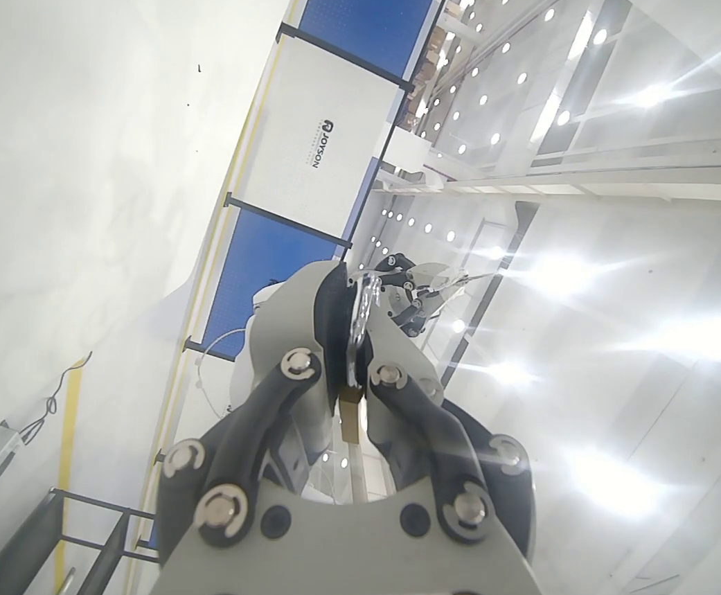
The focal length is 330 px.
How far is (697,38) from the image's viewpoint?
2540 millimetres

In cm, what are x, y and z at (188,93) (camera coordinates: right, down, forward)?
(-17.5, -20.8, 32.5)

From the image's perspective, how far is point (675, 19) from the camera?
2.50 meters

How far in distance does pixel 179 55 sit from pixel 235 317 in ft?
10.29

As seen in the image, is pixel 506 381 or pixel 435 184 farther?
pixel 435 184

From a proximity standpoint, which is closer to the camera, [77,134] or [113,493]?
[77,134]

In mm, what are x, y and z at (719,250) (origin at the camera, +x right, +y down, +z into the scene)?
(5268, -685, 4519)

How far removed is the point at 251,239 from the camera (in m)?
2.98

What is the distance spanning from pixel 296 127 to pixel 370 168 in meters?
0.71

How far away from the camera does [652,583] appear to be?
4681 millimetres

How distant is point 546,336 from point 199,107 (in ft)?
22.08

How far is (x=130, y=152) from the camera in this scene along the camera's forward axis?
27.1cm

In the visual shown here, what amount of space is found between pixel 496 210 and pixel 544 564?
680.4 cm

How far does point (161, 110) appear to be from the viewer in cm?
29.1

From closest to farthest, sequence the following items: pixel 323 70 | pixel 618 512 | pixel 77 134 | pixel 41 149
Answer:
pixel 41 149 < pixel 77 134 < pixel 323 70 < pixel 618 512

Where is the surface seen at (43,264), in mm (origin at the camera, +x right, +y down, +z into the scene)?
(-225, -23, 221)

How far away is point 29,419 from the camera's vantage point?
1233 mm

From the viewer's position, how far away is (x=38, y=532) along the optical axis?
1.49 meters

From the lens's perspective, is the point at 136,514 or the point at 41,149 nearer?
the point at 41,149

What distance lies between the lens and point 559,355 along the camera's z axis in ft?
18.97

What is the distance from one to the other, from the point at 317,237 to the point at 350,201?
0.44 meters

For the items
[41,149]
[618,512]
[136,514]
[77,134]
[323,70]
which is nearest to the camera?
[41,149]

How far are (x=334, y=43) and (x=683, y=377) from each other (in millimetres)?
6432
